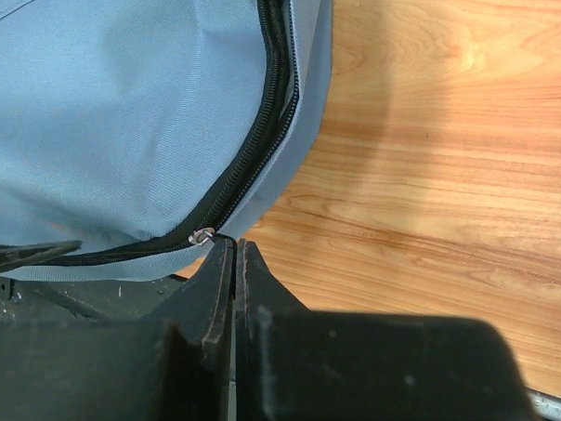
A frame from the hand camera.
The surface at column 70, row 401 sits 2.9 centimeters from the camera.
The estimated depth of the surface at column 527, row 139 from the camera is 21.6 centimeters.
The estimated depth of the surface at column 189, row 284 from the camera is 10.0 centimeters.
The 3D distance between the surface at column 32, row 98 and the surface at column 392, row 57 comes to 21.2 centimeters.
The image puts the surface at column 141, row 6 at a depth of 20.7 centimeters.
The depth of the surface at column 0, row 36 is 22.0 centimeters.
The camera is separated from the surface at column 392, row 57 by 23.5 centimeters.
Seen from the camera, the surface at column 32, row 98 lies at a depth of 21.8 centimeters.
